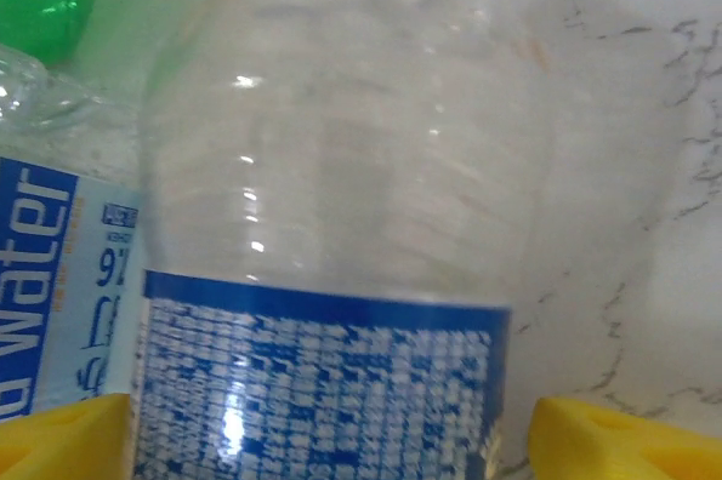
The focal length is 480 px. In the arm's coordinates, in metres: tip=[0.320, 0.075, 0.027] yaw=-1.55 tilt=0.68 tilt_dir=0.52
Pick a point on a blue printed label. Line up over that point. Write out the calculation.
Blue printed label: at (323, 417)
Where the gripper would land: (336, 422)
Offset right in the picture ~ 0.011 m, ignoring height (the point only appears left of the landing spot because of the viewpoint)
Offset up in the picture ~ 0.009 m
Picture right, in the arm's axes = (cos(yaw), sin(yaw)) = (cos(-1.55), sin(-1.55)) = (0.021, -1.000)
Picture up, in the arm's axes = (-sin(yaw), cos(yaw)) = (1.000, 0.021)
Move = offset right * picture right + offset up * picture up = 0.011 * (0.021, -1.000) + 0.009 * (1.000, 0.021) = (0.009, -0.011) m
Goal = tip + move = (0.320, 0.075) + (0.009, -0.011) = (0.329, 0.064) m
Length of the move = sqrt(0.009**2 + (-0.011)**2) = 0.014 m
Lined up to begin with (within 0.02 m)? 0.014 < 0.02, so yes
